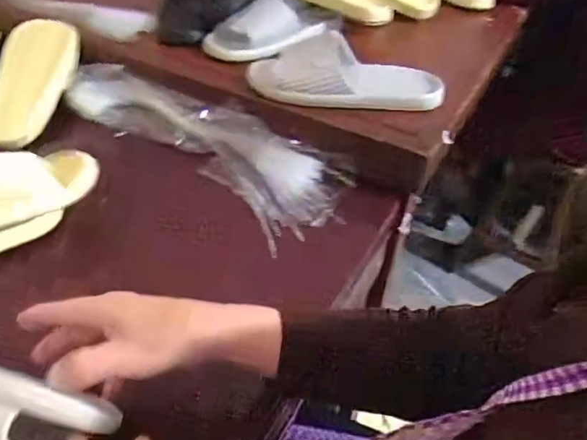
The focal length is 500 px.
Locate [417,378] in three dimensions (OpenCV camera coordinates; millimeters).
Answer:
(144, 185, 585)

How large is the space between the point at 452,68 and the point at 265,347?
38.66 inches

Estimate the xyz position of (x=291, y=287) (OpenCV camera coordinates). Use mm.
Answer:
(-2, 90, 668)

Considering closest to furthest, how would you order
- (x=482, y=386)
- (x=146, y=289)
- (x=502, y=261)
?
(x=482, y=386), (x=146, y=289), (x=502, y=261)

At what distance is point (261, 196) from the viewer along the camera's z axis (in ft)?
2.050

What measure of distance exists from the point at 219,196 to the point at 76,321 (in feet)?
0.983

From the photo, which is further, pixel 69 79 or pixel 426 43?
pixel 426 43

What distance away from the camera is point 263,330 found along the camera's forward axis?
0.367 m

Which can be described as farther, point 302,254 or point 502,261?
point 502,261

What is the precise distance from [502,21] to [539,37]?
0.124 meters

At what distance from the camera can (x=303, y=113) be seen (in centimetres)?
65.8

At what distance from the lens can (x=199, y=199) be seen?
25.06 inches

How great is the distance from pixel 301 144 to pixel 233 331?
1.151 ft

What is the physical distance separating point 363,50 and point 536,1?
0.412 metres

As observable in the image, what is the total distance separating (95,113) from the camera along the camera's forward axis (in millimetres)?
750

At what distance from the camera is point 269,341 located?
36.7cm

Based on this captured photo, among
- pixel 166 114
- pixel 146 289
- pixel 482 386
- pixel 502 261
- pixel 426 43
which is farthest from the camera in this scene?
pixel 502 261

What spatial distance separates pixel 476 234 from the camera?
65.64 inches

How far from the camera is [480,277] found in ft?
5.356

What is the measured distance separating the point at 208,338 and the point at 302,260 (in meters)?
0.320

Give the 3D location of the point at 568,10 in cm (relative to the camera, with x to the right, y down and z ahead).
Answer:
(63.5, -48.4, 114.9)

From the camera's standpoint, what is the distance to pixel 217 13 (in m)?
0.931

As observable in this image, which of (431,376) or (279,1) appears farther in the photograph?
(279,1)
